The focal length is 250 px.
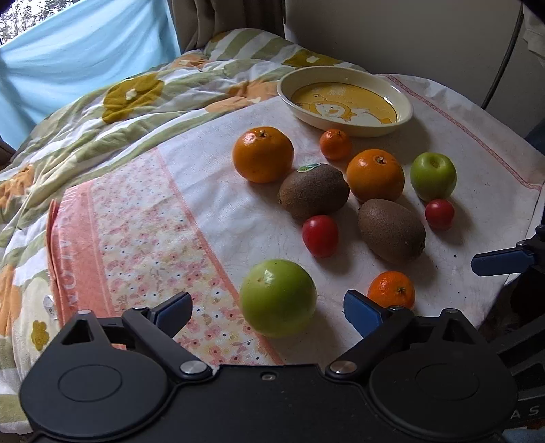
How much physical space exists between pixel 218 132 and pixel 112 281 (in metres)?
0.23

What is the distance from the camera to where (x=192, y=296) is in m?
0.20

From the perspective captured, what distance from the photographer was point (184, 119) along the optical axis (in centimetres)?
62.4

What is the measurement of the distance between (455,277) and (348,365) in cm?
20.3

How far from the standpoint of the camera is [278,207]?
0.25m

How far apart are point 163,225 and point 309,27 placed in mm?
1357

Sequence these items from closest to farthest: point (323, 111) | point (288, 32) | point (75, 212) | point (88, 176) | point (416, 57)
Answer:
point (75, 212) → point (323, 111) → point (88, 176) → point (416, 57) → point (288, 32)

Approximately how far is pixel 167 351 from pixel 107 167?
28.34 inches

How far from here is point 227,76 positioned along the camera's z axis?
0.74 meters

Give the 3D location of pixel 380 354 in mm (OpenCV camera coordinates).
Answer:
(35, 37, 67)

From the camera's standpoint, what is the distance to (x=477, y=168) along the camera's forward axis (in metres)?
0.27

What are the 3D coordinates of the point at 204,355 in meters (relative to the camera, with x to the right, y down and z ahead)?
(-0.049, 0.091, 0.176)

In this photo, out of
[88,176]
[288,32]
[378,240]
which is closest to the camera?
[378,240]

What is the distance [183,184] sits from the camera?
0.890ft

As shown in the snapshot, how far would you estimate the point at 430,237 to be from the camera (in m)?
0.22

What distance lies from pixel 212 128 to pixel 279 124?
0.09 meters

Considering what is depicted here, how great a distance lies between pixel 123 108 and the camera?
27.87 inches

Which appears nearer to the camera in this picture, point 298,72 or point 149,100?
point 298,72

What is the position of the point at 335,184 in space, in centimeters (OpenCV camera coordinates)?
(5.8, -4.5, 21.0)

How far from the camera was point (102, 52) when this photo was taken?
2.821 ft

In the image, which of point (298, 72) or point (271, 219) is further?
point (298, 72)

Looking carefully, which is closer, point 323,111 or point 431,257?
point 431,257

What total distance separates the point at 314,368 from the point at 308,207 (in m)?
0.16
